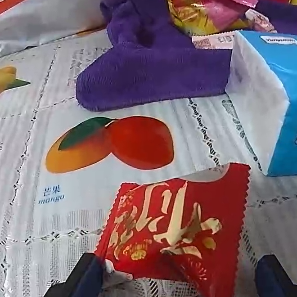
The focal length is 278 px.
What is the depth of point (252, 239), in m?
0.131
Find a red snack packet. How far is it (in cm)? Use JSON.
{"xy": [178, 235], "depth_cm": 9.5}
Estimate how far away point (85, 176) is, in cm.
15.3
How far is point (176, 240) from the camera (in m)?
0.094
